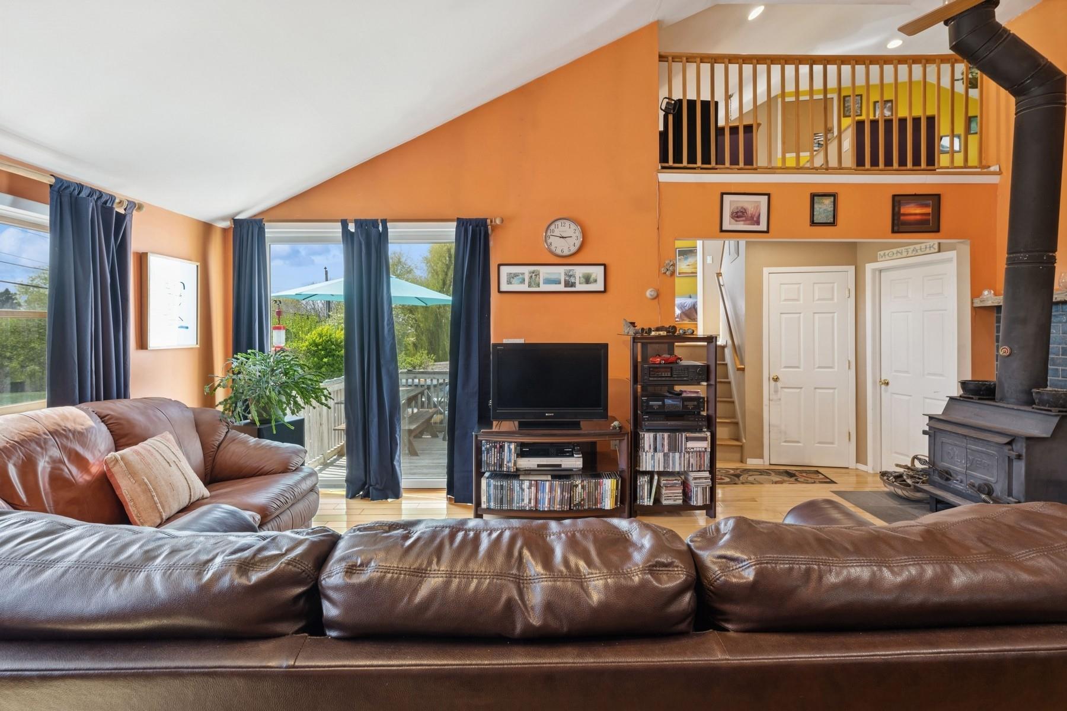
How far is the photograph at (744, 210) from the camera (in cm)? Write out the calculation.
Edge pixels: (720, 212), (769, 212)
True span ≈ 38.9 cm
Span in the image = 769 - 720 = 49 px
Focal length ≈ 470 px
Distance = focal length · true span / span in the image = 470 · 38.9 / 49 = 373.1 cm
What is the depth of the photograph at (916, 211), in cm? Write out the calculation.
Edge pixels: (891, 213), (940, 213)
True span ≈ 39.0 cm
Span in the image = 940 - 891 = 49 px
Distance = focal length · true span / span in the image = 470 · 39.0 / 49 = 374.1 cm
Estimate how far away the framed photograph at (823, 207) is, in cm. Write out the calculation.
Edge pixels: (823, 192), (823, 226)
True span ≈ 26.7 cm
Span in the image = 226 - 192 = 34 px
Distance = focal length · true span / span in the image = 470 · 26.7 / 34 = 369.1 cm
